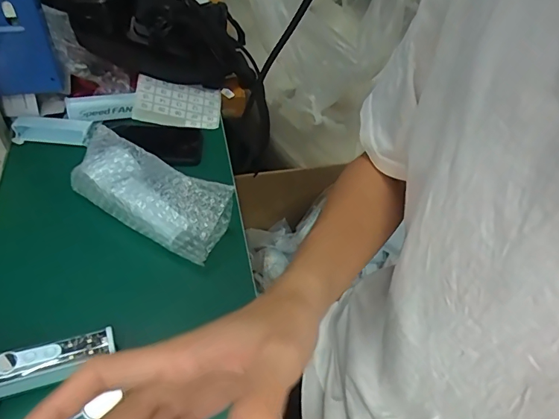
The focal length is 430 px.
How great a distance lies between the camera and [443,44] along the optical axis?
0.968 feet

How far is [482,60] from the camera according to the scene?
0.25 meters

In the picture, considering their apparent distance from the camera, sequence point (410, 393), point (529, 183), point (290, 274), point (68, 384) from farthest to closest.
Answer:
point (410, 393), point (290, 274), point (529, 183), point (68, 384)

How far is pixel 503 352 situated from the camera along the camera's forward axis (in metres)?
0.25

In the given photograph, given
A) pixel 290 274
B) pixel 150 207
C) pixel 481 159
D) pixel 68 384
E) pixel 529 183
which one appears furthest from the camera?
pixel 150 207

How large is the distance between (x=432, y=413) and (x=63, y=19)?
59.2cm

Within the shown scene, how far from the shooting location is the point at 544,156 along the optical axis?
0.701 feet

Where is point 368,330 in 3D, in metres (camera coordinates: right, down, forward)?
(0.094, 0.128, 0.456)

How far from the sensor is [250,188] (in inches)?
39.92

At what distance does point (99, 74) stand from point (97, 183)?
20.5 centimetres

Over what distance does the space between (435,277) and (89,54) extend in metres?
0.55

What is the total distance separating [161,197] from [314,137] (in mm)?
838

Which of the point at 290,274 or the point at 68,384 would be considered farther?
the point at 290,274

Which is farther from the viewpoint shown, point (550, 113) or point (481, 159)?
point (481, 159)

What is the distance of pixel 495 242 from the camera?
0.798 feet

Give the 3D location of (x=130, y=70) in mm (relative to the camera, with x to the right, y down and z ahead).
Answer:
(-219, -205, 636)

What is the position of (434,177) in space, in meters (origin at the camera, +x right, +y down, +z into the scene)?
(0.104, -0.021, 0.290)

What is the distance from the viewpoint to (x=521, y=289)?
0.23m

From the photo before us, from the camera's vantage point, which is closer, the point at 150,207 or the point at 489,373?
the point at 489,373

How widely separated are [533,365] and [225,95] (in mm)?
585

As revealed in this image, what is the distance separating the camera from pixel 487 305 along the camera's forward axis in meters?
0.25

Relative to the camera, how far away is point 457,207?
0.27 meters

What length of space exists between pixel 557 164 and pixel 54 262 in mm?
550
